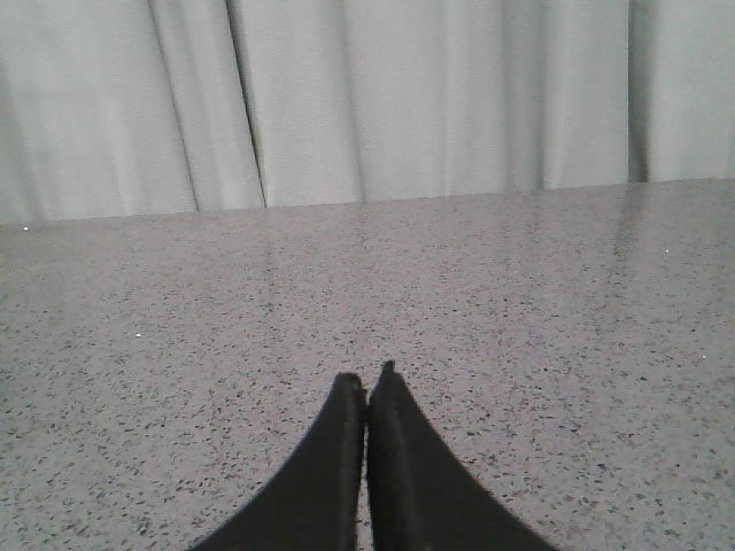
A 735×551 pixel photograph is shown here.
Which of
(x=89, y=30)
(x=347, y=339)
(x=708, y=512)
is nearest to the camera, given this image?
(x=708, y=512)

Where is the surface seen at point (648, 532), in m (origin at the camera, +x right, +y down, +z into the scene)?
(0.098, 0.098, 0.200)

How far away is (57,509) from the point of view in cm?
22.7

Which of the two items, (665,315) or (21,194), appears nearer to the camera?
(665,315)

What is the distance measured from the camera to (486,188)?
61.6cm

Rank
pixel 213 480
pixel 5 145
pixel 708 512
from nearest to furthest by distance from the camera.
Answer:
pixel 708 512 → pixel 213 480 → pixel 5 145

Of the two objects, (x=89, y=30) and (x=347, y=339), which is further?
(x=89, y=30)

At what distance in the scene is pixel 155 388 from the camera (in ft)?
0.991

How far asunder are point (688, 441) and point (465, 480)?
0.211 m

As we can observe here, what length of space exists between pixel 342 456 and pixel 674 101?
635mm

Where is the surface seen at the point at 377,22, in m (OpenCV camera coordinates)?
(0.009, -0.234, 0.579)

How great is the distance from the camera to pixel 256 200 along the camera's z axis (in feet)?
1.999

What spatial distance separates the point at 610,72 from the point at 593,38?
4.2 centimetres

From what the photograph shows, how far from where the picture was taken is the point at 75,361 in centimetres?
33.4

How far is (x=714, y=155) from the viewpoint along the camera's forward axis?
611 mm

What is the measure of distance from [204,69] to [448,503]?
557mm

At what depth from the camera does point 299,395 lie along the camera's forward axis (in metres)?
0.288

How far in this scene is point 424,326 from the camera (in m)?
0.347

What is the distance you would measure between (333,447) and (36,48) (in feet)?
2.020

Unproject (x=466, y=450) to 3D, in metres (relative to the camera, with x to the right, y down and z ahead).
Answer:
(0.042, 0.085, 0.243)

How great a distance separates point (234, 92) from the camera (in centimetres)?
56.7

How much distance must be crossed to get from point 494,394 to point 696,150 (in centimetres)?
47.5

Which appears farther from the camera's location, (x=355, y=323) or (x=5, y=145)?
(x=5, y=145)
